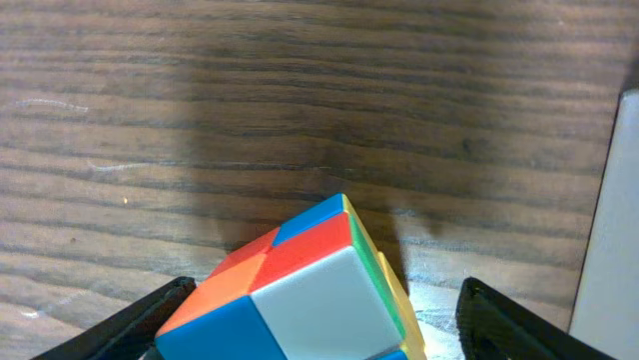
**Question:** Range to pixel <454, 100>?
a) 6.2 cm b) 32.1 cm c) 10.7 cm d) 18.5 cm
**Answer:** c) 10.7 cm

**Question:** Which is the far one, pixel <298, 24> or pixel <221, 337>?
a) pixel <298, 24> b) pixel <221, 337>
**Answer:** a) pixel <298, 24>

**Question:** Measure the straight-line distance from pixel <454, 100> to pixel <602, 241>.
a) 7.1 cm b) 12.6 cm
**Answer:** a) 7.1 cm

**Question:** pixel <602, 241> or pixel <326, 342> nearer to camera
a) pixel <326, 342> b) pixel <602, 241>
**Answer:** a) pixel <326, 342>

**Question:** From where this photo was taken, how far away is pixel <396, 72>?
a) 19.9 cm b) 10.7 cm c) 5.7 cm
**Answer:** b) 10.7 cm

